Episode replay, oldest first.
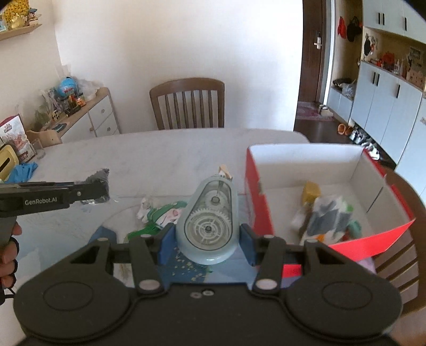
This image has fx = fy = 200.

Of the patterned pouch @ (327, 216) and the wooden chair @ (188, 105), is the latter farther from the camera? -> yep
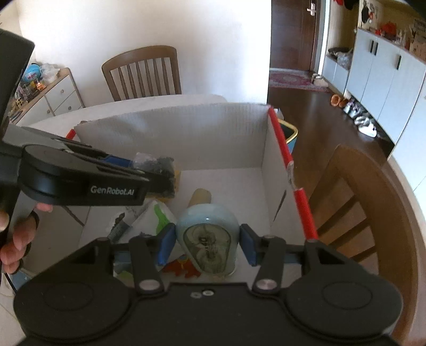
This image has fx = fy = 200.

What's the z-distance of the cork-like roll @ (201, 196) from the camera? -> 9.9 in
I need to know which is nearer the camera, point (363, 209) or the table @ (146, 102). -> point (363, 209)
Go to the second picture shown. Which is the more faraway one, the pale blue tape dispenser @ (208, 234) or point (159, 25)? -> point (159, 25)
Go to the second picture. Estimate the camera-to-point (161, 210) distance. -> 6.9 in
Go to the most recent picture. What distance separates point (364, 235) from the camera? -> 34.0 in
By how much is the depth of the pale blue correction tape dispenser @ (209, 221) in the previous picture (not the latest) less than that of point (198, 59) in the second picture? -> 33.7 in
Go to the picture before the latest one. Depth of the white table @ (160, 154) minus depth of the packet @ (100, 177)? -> 12.9 in
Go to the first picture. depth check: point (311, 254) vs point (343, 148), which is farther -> point (343, 148)
